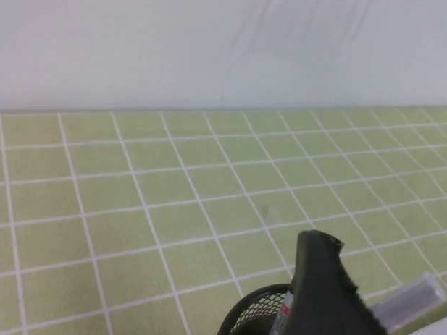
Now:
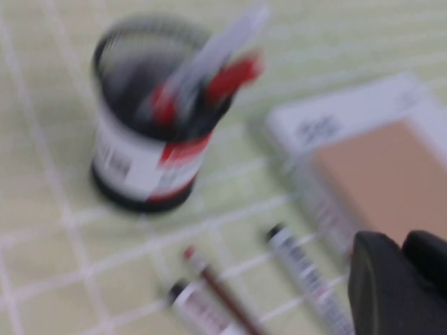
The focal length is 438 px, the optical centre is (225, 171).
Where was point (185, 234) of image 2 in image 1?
out of view
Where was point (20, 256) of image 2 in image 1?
out of view
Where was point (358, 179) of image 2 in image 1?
out of view
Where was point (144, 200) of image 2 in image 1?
out of view
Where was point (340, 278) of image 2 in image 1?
out of view
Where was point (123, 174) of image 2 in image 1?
out of view
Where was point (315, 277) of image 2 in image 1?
out of view
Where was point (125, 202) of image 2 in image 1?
out of view
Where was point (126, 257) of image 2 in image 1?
out of view
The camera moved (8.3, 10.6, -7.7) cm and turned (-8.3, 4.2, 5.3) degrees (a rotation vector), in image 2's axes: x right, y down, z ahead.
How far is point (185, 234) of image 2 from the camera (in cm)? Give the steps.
In image 1: out of view, so can't triangulate
Depth by eye ≈ 34.6 cm
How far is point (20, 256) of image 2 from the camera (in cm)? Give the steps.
In image 1: out of view, so can't triangulate
Depth by eye ≈ 30.3 cm
